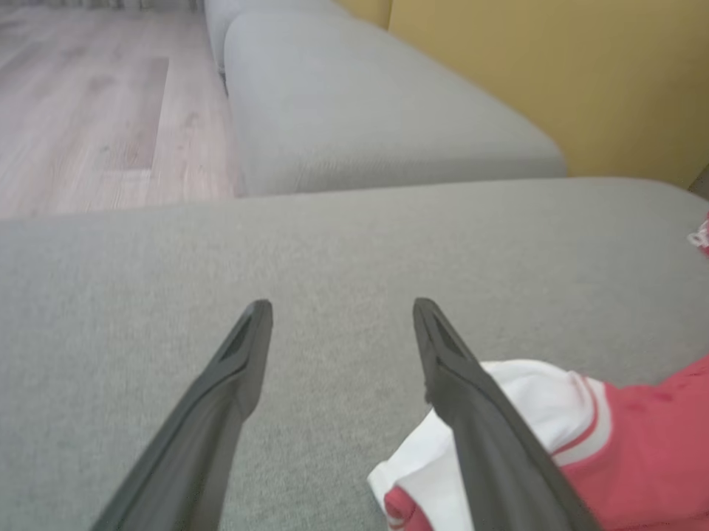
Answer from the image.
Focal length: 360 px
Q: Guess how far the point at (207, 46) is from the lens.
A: 208.2 cm
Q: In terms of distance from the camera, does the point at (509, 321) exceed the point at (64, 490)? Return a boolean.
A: True
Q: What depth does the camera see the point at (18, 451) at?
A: 15.8 cm
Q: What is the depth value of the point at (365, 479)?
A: 17.3 cm
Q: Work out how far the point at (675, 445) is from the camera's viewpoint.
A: 16.0 cm
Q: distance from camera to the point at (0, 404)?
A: 17.2 cm
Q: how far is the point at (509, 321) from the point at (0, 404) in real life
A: 31.4 cm
